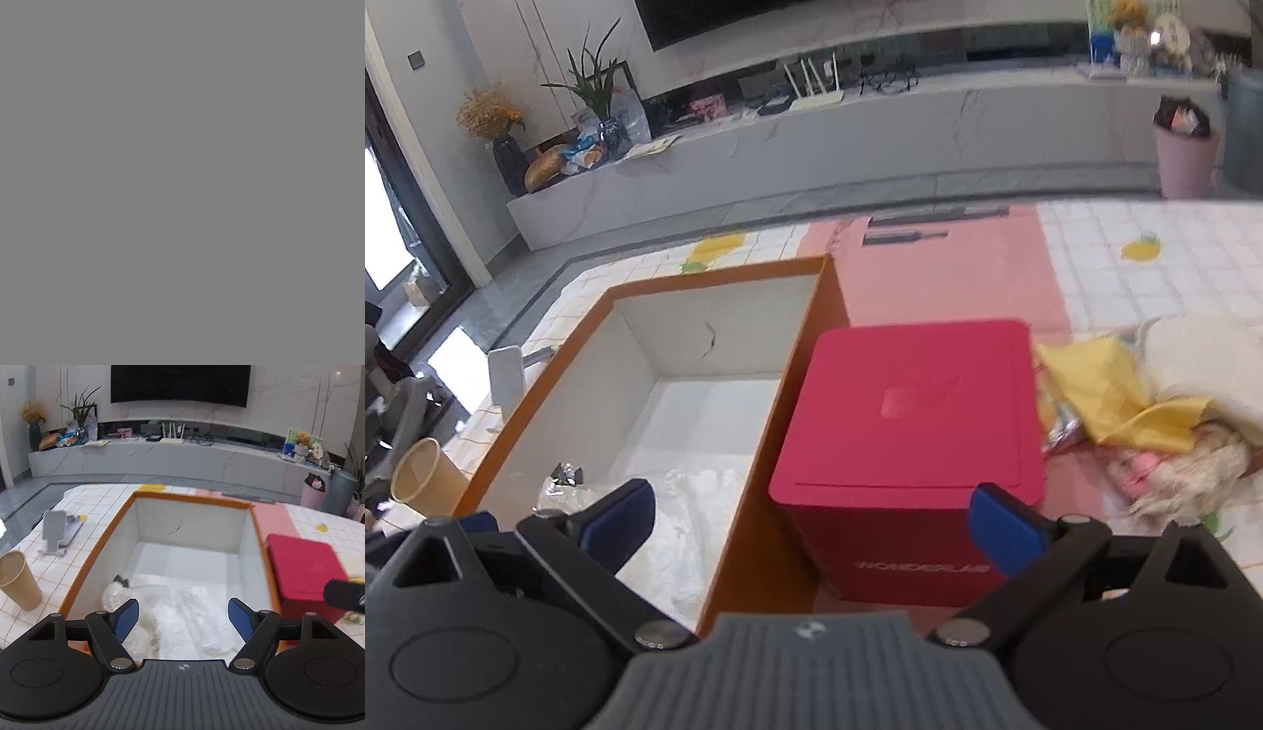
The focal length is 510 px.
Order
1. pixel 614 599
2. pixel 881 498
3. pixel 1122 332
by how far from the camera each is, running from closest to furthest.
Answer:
pixel 614 599 < pixel 881 498 < pixel 1122 332

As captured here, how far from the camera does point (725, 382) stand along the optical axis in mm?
453

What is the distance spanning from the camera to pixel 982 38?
148.7cm

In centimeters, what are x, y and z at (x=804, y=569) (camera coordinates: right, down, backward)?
(-0.6, 11.7, -27.6)

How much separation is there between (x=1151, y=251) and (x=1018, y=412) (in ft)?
1.23

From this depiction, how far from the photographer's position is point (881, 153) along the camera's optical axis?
1636 mm

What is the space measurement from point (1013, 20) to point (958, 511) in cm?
185.6

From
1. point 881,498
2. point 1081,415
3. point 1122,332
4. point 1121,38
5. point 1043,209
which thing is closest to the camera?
point 881,498

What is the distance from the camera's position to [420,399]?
4.448ft

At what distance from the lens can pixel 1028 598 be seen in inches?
2.43

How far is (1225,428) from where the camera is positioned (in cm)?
24.7

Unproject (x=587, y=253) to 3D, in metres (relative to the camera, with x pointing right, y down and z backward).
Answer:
(-0.964, -0.474, -2.007)

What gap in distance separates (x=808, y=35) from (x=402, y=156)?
195.2cm

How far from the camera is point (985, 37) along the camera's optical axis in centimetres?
147.8

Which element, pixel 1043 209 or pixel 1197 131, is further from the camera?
pixel 1197 131

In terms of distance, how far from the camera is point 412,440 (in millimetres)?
1276

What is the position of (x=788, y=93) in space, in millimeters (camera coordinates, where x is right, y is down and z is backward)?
(-96, -1031, -1758)

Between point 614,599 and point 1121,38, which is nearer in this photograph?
point 614,599

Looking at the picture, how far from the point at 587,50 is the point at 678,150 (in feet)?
2.30

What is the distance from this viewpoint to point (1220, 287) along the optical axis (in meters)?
0.37

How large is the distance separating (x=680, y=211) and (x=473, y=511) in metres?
1.87

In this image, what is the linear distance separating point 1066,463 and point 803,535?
0.645 feet

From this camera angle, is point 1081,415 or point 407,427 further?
point 407,427
